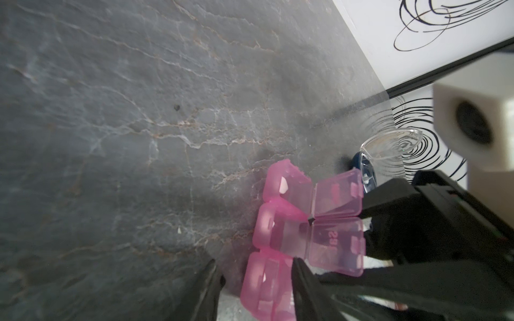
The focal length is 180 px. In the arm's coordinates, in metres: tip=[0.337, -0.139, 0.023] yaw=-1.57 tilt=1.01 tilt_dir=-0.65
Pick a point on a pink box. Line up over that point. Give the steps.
Pink box: pixel (280, 230)
Going straight down, the gripper lands at: (234, 258)
Offset right in the image ≈ 0.020 m
Offset up in the image ≈ 0.015 m
Image right, in the arm's axes = (cos(yaw), sin(yaw)) = (cos(-1.57), sin(-1.57)) = (0.001, -1.000)
Image up, in the arm's axes = (-sin(yaw), cos(yaw)) = (1.000, 0.001)
Move = offset right × image right + offset up × image up = 0.020 × (0.001, -1.000) + 0.015 × (1.000, 0.001) = (0.015, -0.020) m
New position = tip + move = (0.337, -0.139) + (0.015, -0.020) = (0.352, -0.159) m
Distance to move = √(0.015² + (-0.020)²) = 0.025 m
Lined up before the move (within 0.02 m)? 0.025 ≥ 0.02, so no
